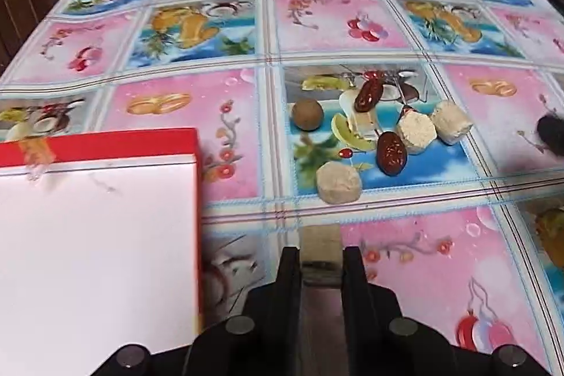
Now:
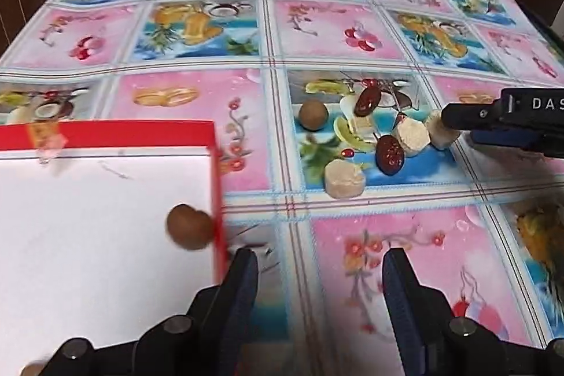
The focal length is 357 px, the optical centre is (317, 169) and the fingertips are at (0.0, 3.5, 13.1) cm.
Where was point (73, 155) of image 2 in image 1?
[63, 169]
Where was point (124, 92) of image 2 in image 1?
[118, 102]
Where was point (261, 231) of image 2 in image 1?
[247, 243]
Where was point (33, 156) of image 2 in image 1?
[25, 172]
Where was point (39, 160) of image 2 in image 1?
[33, 176]
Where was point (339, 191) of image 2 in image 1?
[332, 196]
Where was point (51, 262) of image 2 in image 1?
[42, 278]
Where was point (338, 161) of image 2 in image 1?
[332, 163]
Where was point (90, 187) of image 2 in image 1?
[80, 201]
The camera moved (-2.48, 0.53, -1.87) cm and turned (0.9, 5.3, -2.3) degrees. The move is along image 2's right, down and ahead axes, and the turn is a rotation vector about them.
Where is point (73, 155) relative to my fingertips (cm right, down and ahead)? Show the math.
Same point in image 1: (63, 169)
Lens distortion: too large to triangulate
Depth ≈ 20.2 cm
Right of the camera ≈ -16.7 cm
Down from the camera ≈ -1.0 cm
From the fingertips = (right, down, depth) - fingertips = (-16.7, -1.0, 20.2) - (0.0, 3.5, 13.1) = (-16.7, -4.5, 7.1) cm
Between the fingers? no
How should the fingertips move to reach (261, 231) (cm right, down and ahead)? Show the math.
Same point in image 1: (247, 243)
Lens distortion: small
Corrected for the turn = (247, 243) rotated by (-0.9, -5.3, 2.3) degrees = (209, 247)
Shift in x = 209 - 261 = -52 px
Pixels from centre = 209 - 317 = -108 px
Depth = (focal length × move right - pixels from centre × move ahead) / shift = (357 × (-2.48) - (-108) × (-1.87)) / (-52) = (-885.36 - 201.96) / (-52) = -1087.32 / (-52) = 20.9 cm
Right of the camera = (x - centre x) × depth / focal length = (261 - 317) × 20.9 / 357 = -3.3 cm
Down from the camera = (y - centre y) × depth / focal length = (231 - 169) × 20.9 / 357 = 3.6 cm
From the fingertips = (right, down, depth) - fingertips = (-3.3, 3.6, 20.9) - (0.0, 3.5, 13.1) = (-3.3, 0.1, 7.8) cm
Between the fingers? no
